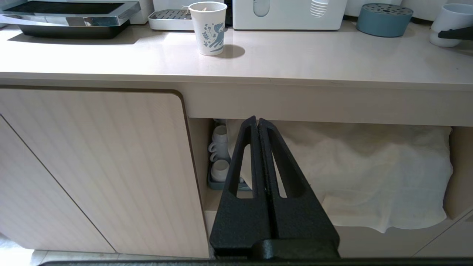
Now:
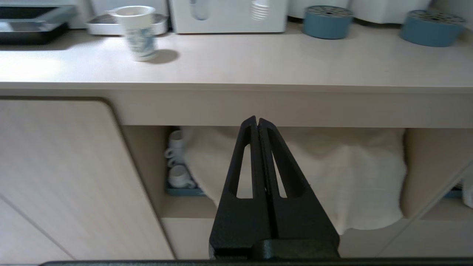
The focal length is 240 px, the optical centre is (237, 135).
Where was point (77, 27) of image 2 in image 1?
[138, 22]
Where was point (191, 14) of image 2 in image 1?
[253, 11]
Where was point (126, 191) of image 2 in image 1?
[179, 183]
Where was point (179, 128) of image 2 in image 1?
[224, 123]
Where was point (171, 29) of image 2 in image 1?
[230, 25]
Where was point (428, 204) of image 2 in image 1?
out of view
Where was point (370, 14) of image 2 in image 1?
[425, 12]
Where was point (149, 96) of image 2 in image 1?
[221, 89]
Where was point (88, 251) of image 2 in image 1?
[127, 241]
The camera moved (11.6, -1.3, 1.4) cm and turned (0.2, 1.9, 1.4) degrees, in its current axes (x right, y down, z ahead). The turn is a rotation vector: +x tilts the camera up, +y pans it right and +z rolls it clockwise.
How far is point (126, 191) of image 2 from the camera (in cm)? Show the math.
Match in image 1: (179, 183)
Lens distortion: small
Without the rotation = (179, 183) rotated by (-0.2, -1.9, -1.4) degrees = (172, 186)
Parallax in x = 172 − 126 = 46 px
Pixels from centre = 172 − 237 = -65 px
Depth = (focal length × move right − pixels from centre × move ahead) / parallax = (240 × 11.6 − (-65) × 1.4) / 46 = (2784 − (-91)) / 46 = 2875 / 46 = 62.5 cm
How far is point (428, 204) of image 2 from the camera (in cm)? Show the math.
Match in image 1: out of view, so can't triangulate
Depth ≈ 70.0 cm
